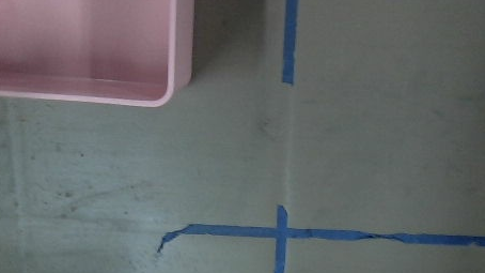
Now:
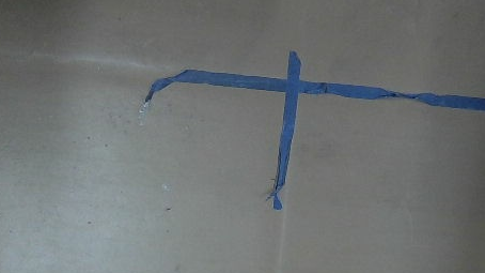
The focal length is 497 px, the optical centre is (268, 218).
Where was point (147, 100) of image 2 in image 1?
[160, 249]
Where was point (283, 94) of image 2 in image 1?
[274, 239]
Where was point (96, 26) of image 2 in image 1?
[113, 194]
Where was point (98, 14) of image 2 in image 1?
[114, 184]
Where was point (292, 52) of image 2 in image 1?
[279, 206]
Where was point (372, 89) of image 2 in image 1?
[351, 232]
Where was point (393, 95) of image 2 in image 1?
[371, 236]
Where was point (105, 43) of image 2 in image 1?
[121, 206]
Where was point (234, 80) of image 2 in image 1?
[231, 231]
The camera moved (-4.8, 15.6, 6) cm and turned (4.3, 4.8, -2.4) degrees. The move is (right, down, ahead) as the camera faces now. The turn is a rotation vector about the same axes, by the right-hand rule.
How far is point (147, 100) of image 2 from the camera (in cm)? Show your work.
Same point in image 1: (160, 249)
Lens distortion: small
With the camera's turn undone = (160, 249) rotated by (-4.3, -4.8, 2.4) degrees = (112, 282)
Shift in y = 282 - 100 = 182 px
Pixels from centre = 282 - 218 = 64 px
Depth = (focal length × move down - pixels from centre × move ahead) / shift = (497 × 15.6 - 64 × 6) / 182 = (7753.2 - 384) / 182 = 7369.2 / 182 = 40.5 cm
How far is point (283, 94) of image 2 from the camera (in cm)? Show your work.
Same point in image 1: (274, 239)
Lens distortion: small
With the camera's turn undone = (274, 239) rotated by (-4.3, -4.8, 2.4) degrees = (231, 276)
Shift in y = 276 - 94 = 182 px
Pixels from centre = 276 - 218 = 58 px
Depth = (focal length × move down - pixels from centre × move ahead) / shift = (497 × 15.6 - 58 × 6) / 182 = (7753.2 - 348) / 182 = 7405.2 / 182 = 40.7 cm
